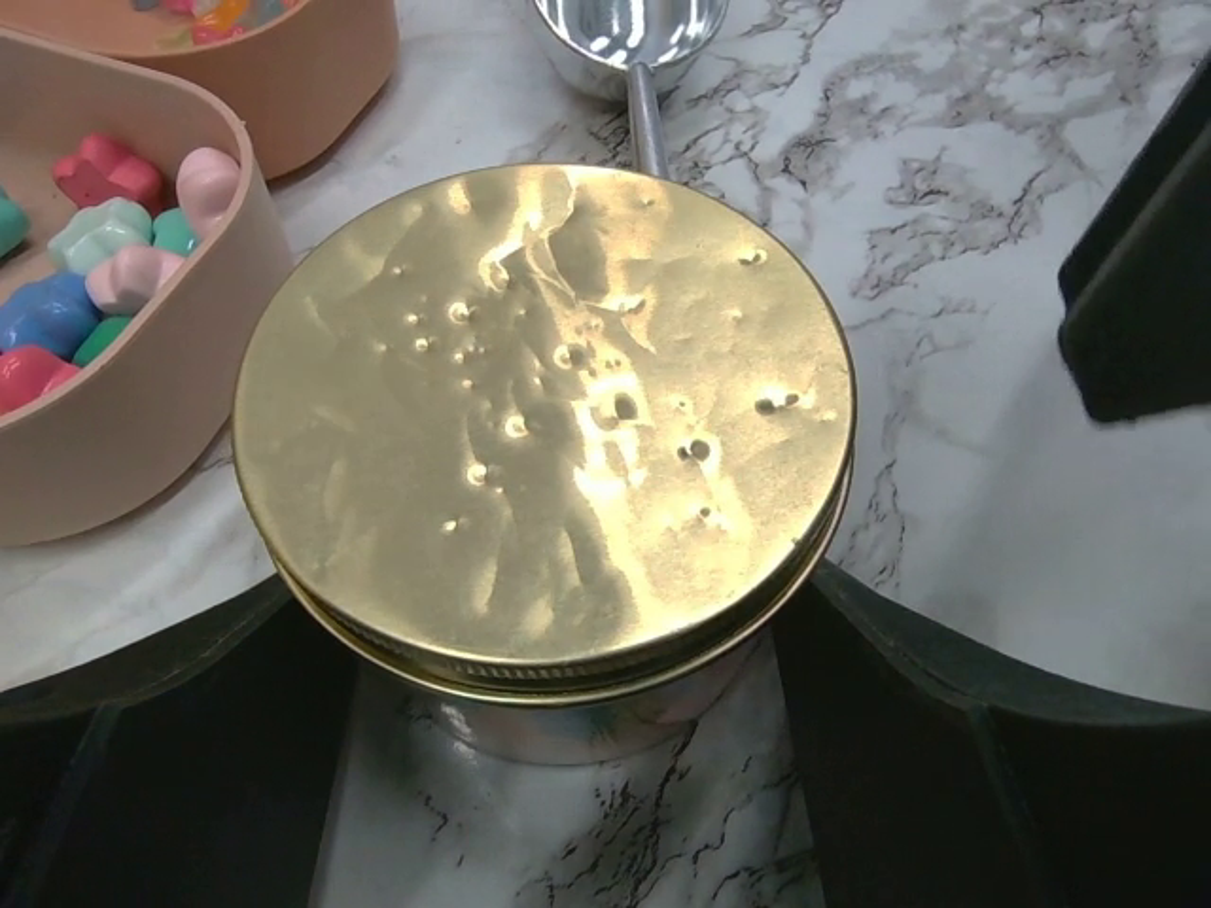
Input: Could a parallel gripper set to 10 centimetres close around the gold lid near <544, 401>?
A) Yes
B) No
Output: A) Yes
